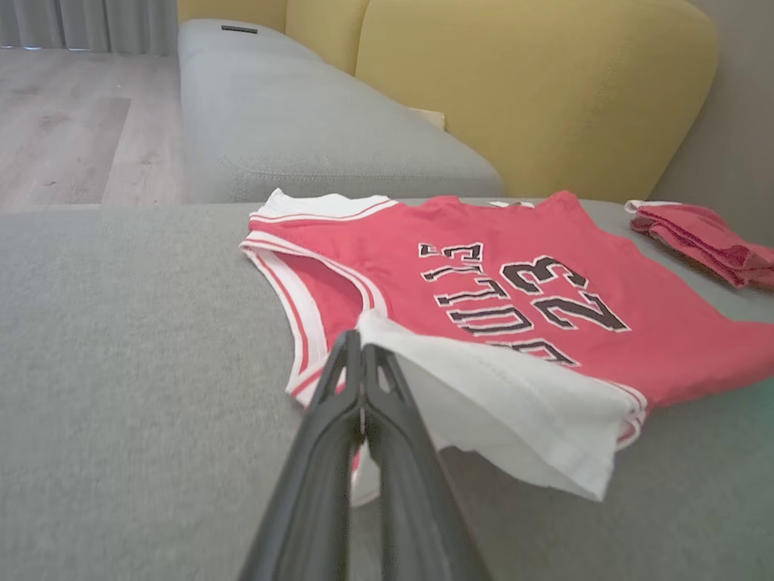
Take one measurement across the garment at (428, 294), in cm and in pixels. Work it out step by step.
Physical size ≈ 34.8 cm
Edges: (250, 232), (708, 393)
Apparent size = √((708 − 250)² + (393 − 232)²) = 485 px
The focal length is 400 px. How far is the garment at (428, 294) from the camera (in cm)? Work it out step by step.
Depth = focal length × physical size / apparent size = 400 × 34.8 / 485 = 28.7 cm
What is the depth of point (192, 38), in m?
1.598
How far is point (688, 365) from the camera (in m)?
0.261
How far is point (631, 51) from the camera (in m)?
0.615
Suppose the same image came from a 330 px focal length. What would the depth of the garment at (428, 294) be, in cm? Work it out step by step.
Depth = focal length × physical size / apparent size = 330 × 34.8 / 485 = 23.7 cm
